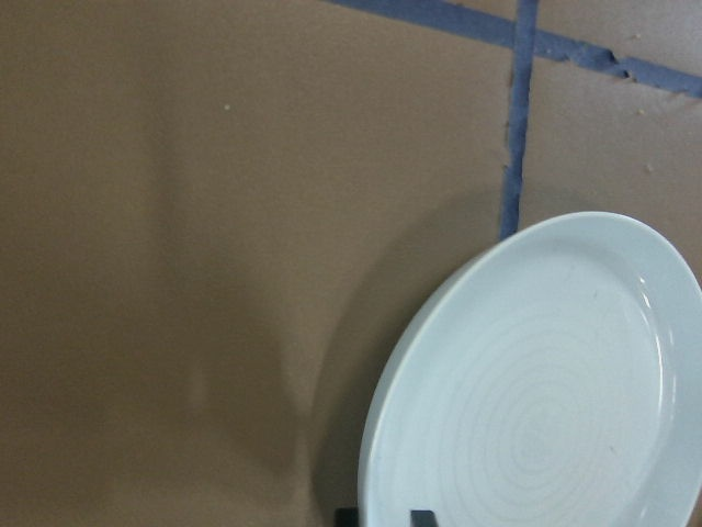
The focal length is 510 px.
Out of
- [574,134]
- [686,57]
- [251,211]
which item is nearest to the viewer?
[251,211]

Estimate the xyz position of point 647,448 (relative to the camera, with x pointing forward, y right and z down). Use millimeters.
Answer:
(241, 141, 86)

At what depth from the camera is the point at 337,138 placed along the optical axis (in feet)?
0.524

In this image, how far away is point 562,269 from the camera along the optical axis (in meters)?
0.201

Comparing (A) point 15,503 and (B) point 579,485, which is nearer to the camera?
(A) point 15,503

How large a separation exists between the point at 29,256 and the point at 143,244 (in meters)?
0.027

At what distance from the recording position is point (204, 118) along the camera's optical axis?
0.142 m

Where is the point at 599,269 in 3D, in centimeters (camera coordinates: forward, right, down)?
(21.0, 10.2, 0.1)

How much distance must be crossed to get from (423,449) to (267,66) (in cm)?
13.9

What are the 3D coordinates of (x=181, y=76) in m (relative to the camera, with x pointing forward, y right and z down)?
(0.138, -0.046, -0.051)

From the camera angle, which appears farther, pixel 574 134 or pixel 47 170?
pixel 574 134

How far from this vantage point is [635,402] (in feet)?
0.768

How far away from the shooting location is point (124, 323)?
13.8 cm

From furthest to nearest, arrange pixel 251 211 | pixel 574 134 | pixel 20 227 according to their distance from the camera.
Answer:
pixel 574 134 > pixel 251 211 > pixel 20 227

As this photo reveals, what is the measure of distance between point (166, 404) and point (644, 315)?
20.2 cm

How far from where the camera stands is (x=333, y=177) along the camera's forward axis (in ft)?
0.527

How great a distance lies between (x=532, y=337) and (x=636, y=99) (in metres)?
0.113

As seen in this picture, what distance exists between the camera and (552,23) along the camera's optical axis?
19.3 centimetres

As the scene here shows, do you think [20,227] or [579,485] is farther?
[579,485]

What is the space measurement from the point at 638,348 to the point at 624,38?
0.134 metres

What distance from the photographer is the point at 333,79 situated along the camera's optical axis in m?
0.157

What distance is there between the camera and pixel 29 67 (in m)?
0.123

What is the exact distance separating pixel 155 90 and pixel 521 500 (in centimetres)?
20.1
